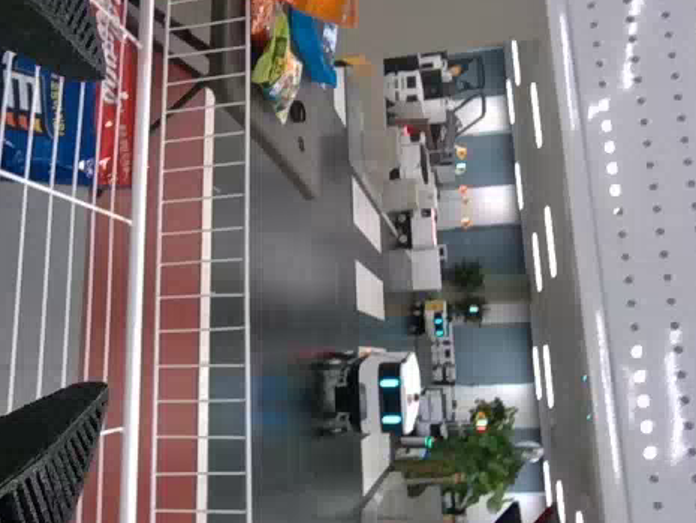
**Question:** What's the range from the camera to the spot at pixel [9, 65] in cm? Digits only.
**Answer:** 41

**Question:** What's the range from the camera to the spot at pixel [591, 318] in cm? Digits only.
**Answer:** 39

**Question:** What's the range from the camera to the spot at pixel [26, 77] in cm? Digits only.
**Answer:** 43

**Question:** What's the range from the camera to the spot at pixel [485, 465] in cm? Digits only.
**Answer:** 677

